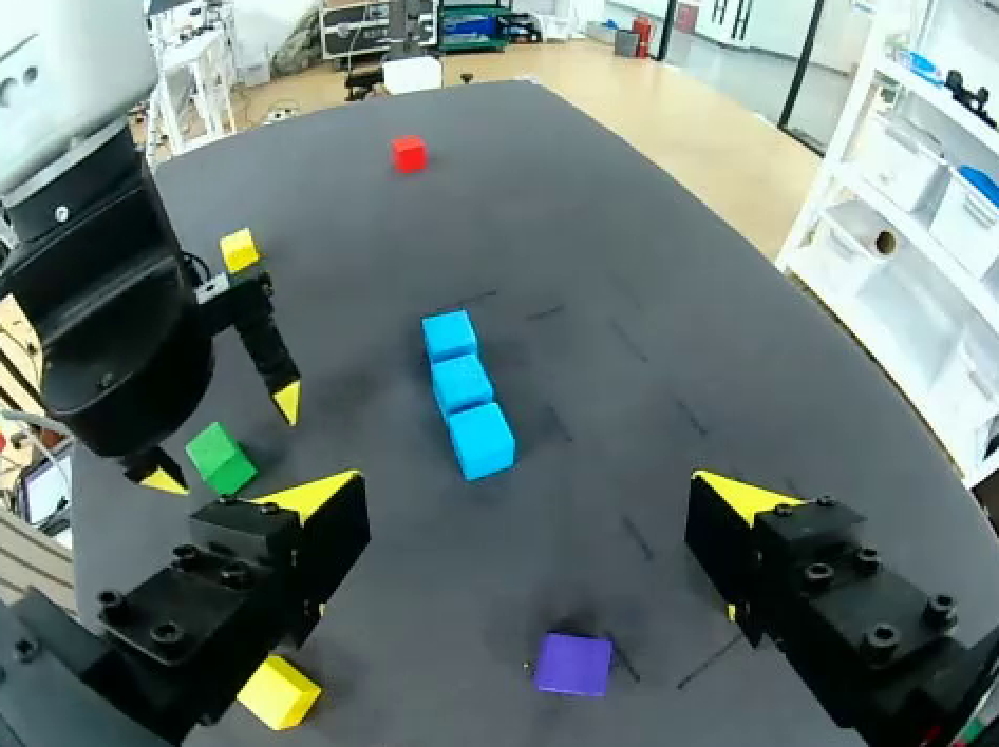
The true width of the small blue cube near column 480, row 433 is 32 mm.
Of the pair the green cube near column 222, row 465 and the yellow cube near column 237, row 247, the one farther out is the yellow cube.
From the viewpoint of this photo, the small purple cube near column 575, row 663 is 158 mm away.
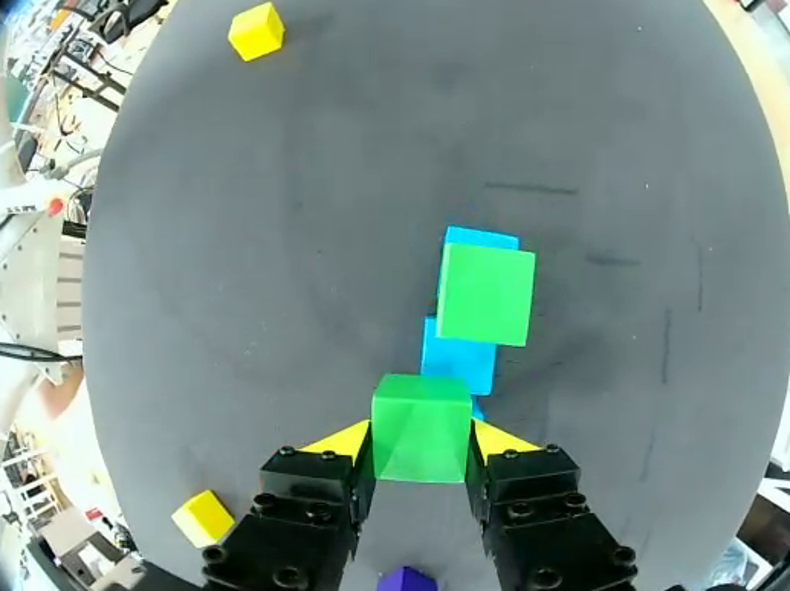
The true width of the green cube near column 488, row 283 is 29 mm.
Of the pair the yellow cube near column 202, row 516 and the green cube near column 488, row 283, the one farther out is the yellow cube.
